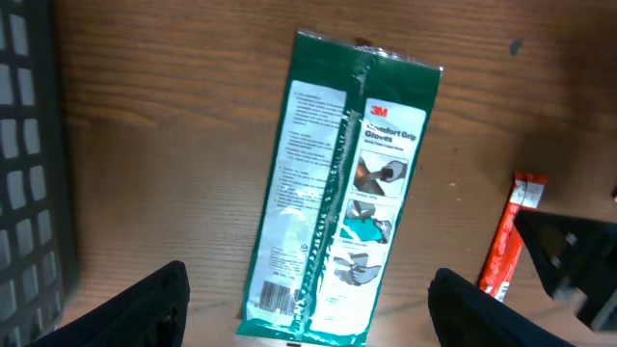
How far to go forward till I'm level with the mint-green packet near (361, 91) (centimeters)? 21.9 centimeters.
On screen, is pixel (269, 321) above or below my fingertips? Below.
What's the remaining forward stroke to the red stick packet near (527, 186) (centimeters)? 21.2 centimeters.
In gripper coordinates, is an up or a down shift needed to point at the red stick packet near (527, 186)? Down.
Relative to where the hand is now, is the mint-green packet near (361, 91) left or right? Right.
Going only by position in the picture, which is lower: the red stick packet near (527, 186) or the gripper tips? The gripper tips.
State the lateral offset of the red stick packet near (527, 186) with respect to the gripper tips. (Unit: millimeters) Right by 224 millimeters.
